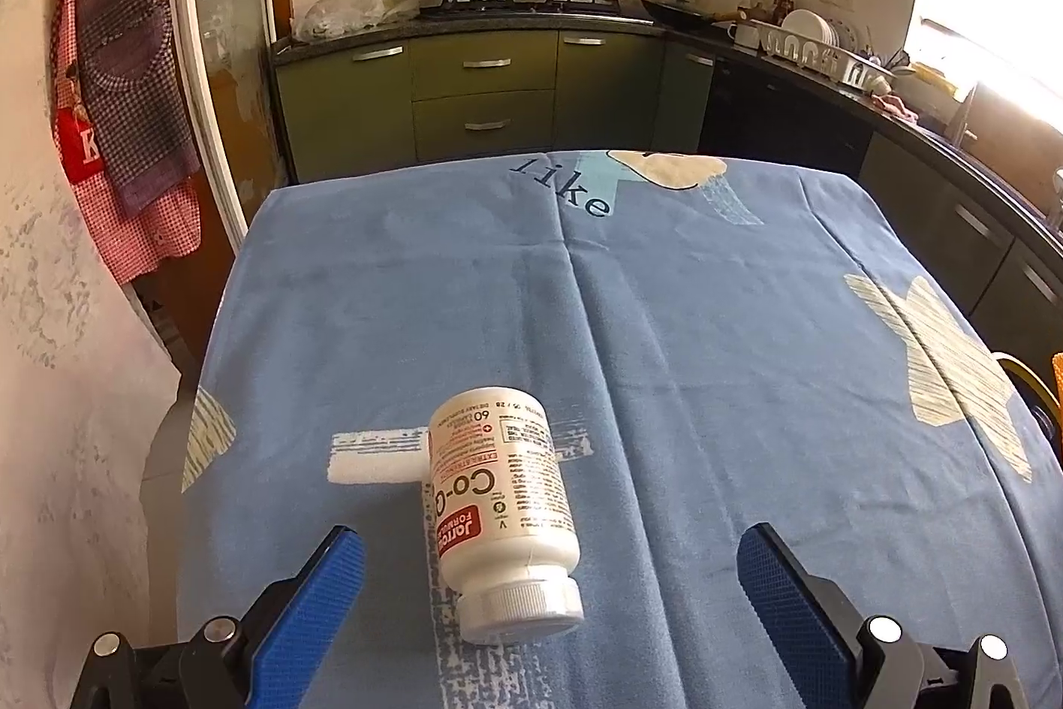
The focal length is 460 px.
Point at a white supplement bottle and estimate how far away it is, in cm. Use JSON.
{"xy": [501, 497], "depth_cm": 13.9}
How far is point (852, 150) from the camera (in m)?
0.767
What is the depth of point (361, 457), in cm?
19.8
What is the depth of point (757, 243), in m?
0.329
